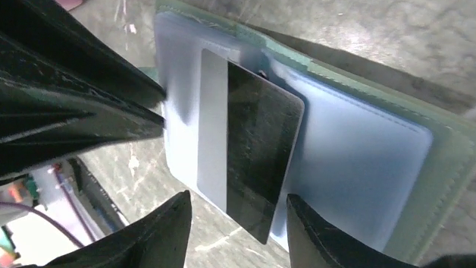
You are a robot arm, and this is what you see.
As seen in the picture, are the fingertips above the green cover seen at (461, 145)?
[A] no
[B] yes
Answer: A
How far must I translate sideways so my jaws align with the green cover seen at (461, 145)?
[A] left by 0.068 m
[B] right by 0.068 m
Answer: B
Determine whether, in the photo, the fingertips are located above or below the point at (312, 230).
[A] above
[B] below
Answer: A
